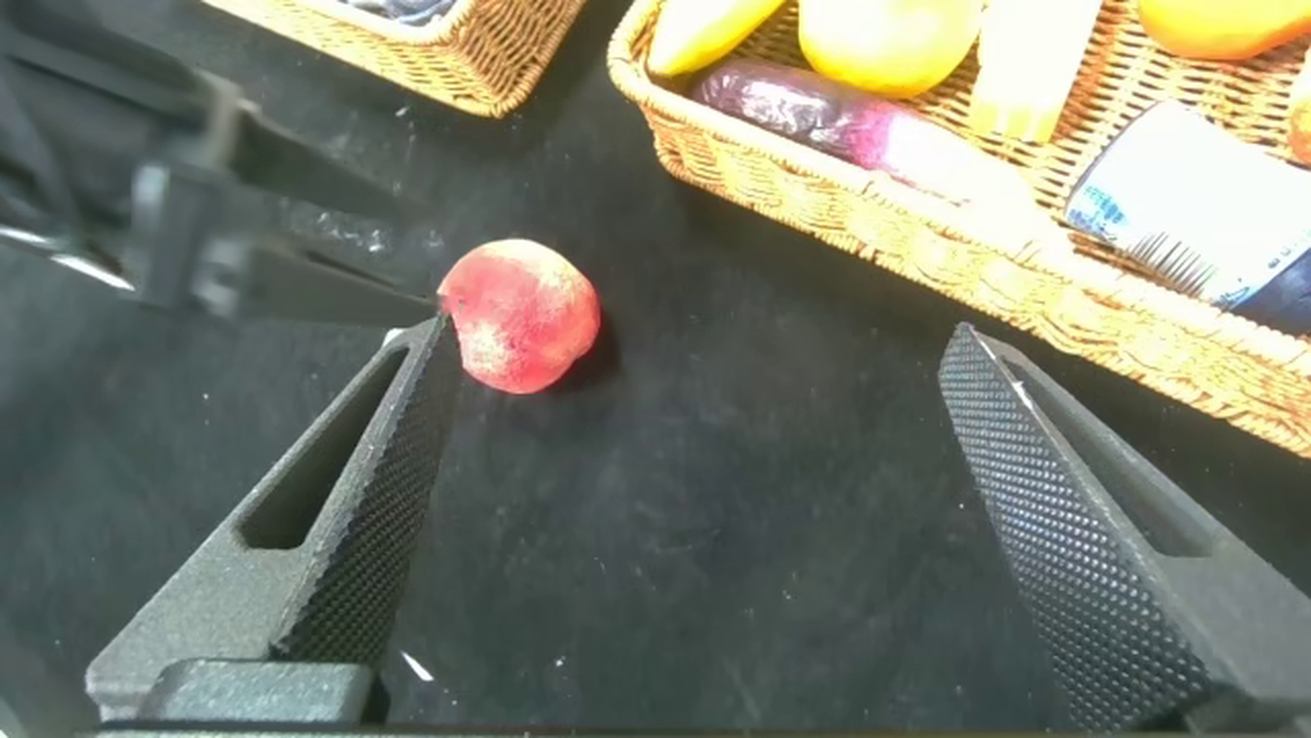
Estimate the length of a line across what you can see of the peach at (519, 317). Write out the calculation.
True size ≈ 6.8 cm
Opposite edges: (460, 258), (570, 368)
Apparent size = √((570 − 460)² + (368 − 258)²) = 156 px
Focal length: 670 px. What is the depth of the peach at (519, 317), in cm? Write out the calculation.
Distance = focal length × true size / apparent size = 670 × 6.8 / 156 = 29.2 cm
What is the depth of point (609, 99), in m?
0.366
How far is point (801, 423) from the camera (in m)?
0.285
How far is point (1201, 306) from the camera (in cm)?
19.1
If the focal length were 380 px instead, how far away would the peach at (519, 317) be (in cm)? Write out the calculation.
Distance = focal length × true size / apparent size = 380 × 6.8 / 156 = 16.6 cm
